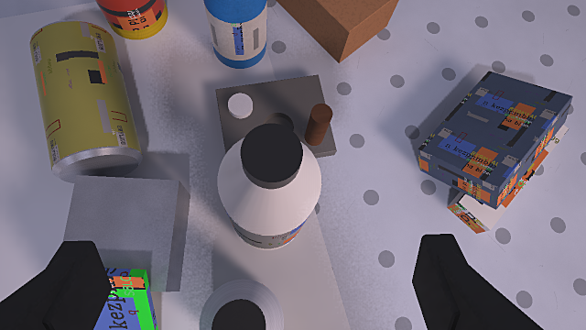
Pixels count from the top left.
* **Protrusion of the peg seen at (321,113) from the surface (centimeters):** 5.2
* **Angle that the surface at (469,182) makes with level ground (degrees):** 90
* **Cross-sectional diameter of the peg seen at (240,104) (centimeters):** 2.2
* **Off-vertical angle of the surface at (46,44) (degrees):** 71
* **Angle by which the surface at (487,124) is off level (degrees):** 30
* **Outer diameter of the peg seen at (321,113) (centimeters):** 1.7
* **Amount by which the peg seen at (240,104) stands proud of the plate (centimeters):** 0.6
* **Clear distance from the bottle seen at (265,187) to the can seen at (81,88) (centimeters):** 8.1
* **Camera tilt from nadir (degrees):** 18
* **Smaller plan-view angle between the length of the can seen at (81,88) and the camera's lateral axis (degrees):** 71
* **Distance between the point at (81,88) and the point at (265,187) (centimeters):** 19.4
